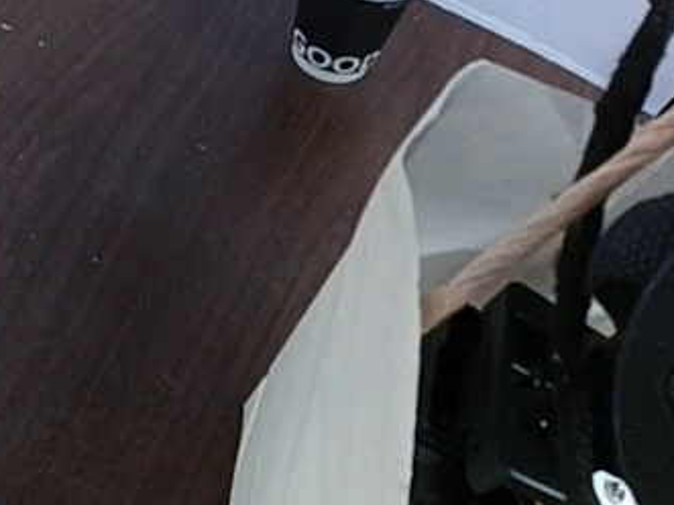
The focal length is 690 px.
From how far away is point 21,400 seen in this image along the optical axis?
33.8 cm

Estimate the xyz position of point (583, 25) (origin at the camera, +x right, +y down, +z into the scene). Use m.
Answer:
(0.236, -0.223, 0.612)

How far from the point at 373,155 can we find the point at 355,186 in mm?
31

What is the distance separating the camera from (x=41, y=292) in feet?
1.214

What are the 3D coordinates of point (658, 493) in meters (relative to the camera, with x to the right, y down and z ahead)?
(0.041, 0.030, 0.076)

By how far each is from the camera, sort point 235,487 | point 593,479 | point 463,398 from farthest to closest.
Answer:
1. point 235,487
2. point 463,398
3. point 593,479

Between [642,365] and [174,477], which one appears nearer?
[642,365]

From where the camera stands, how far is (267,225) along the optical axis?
428mm

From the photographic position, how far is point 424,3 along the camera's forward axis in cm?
57.9

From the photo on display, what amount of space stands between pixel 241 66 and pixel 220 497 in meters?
0.303

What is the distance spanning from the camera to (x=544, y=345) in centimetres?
17.6

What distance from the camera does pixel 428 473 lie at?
16.8 cm

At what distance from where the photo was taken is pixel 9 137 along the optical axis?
16.26 inches

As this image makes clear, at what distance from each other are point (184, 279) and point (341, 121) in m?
0.169

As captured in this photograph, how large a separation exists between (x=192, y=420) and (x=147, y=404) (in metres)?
0.026

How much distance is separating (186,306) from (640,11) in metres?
0.489

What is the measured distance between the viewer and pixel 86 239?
39.3 cm

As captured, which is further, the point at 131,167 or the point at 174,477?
the point at 131,167

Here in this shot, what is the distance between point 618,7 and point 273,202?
0.391 meters

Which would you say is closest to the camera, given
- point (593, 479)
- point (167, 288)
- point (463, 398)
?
point (593, 479)

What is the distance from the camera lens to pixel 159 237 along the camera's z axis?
0.406 m

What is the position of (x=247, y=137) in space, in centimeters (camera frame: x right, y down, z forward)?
(-6.1, -7.8, 45.8)

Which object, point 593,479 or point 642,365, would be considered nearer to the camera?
point 642,365
